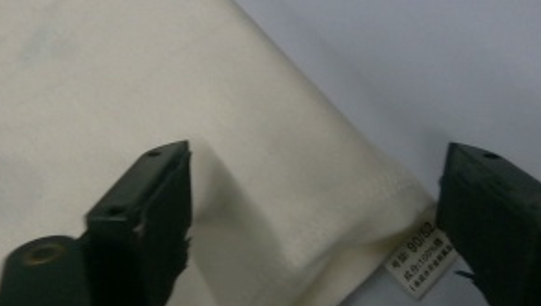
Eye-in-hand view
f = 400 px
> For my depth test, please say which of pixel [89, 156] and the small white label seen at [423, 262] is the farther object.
Pixel [89, 156], by depth.
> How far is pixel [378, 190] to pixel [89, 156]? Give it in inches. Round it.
3 inches
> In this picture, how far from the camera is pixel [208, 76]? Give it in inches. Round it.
Around 5 inches.
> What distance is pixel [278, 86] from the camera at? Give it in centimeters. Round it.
It's 13 centimeters away.
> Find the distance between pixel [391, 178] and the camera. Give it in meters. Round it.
Estimated at 0.10 meters.
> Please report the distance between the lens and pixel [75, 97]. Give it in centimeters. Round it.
Depth: 13 centimeters.
